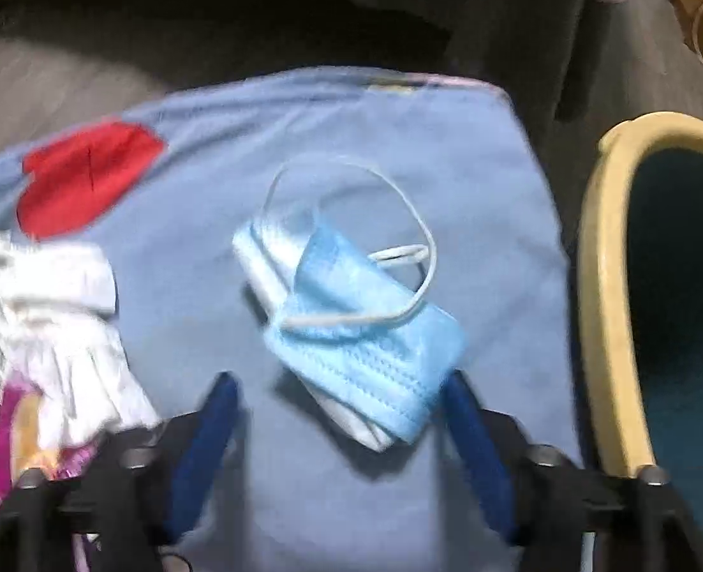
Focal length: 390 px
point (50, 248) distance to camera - 0.132 m
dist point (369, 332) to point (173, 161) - 0.120 m
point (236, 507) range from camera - 0.120 m
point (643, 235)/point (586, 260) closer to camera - point (586, 260)
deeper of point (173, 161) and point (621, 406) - point (173, 161)
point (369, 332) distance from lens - 0.110 m
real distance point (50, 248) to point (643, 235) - 0.364 m
